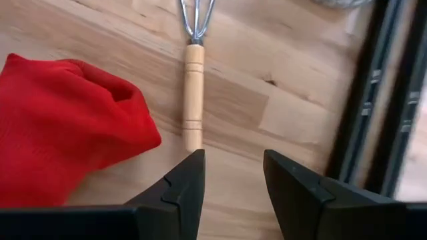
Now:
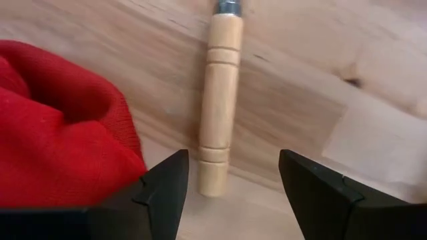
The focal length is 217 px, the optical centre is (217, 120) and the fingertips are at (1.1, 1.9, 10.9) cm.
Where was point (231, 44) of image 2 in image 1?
[199, 61]
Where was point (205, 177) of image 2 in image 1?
[188, 138]
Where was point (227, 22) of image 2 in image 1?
[196, 49]
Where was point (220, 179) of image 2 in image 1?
[198, 140]
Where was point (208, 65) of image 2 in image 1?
[186, 72]
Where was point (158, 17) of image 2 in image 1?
[154, 47]
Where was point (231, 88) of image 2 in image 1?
[201, 86]
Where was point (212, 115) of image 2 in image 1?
[189, 102]
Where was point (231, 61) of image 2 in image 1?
[199, 70]
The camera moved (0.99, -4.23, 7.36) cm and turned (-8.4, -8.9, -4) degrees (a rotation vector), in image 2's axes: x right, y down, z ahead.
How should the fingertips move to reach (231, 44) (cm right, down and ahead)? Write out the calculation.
Match in image 1: (199, 61)
Lens distortion: small
With the camera's turn undone = (199, 61) rotated by (8.4, 8.9, 4) degrees = (238, 25)
Disparity in y = 25 - 44 = -19 px
Pixels from centre = 25 - 120 = -95 px
Depth = (focal length × move down - pixels from centre × move ahead) / disparity = (217 × (-4.23) - (-95) × 7.36) / (-19) = (-917.91 - (-699.2)) / (-19) = -218.71 / (-19) = 11.5 cm
Right of the camera = (x - centre x) × depth / focal length = (231 - 217) × 11.5 / 217 = 0.7 cm
Down from the camera = (y - centre y) × depth / focal length = (44 - 120) × 11.5 / 217 = -4.0 cm
Offset = (right, down, depth) - fingertips = (0.7, -4.0, 11.5) - (1.1, 1.9, 10.9) = (-0.4, -5.9, 0.6) cm
Would the fingertips close on that exact spot? no
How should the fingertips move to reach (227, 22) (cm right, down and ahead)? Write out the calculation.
Match in image 1: (196, 49)
Lens distortion: small, but the point shifts too little to triangulate reliably
Depth by eye ≈ 11.3 cm
Right of the camera = (x - centre x) × depth / focal length = (227 - 217) × 11.3 / 217 = 0.5 cm
Down from the camera = (y - centre y) × depth / focal length = (22 - 120) × 11.3 / 217 = -5.1 cm
Offset = (right, down, depth) - fingertips = (0.5, -5.1, 11.3) - (1.1, 1.9, 10.9) = (-0.6, -7.0, 0.4) cm
Would the fingertips close on that exact spot? no
